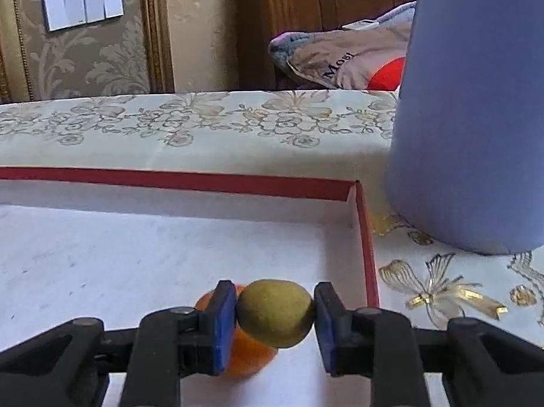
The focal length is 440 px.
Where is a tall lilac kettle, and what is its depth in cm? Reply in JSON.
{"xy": [496, 119], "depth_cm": 24.7}
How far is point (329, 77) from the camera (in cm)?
95.2
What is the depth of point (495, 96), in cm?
24.2
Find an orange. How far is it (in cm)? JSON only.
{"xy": [249, 355], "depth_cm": 18.8}
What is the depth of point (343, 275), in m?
0.26
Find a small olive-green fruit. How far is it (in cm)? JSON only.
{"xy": [275, 309], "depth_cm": 12.8}
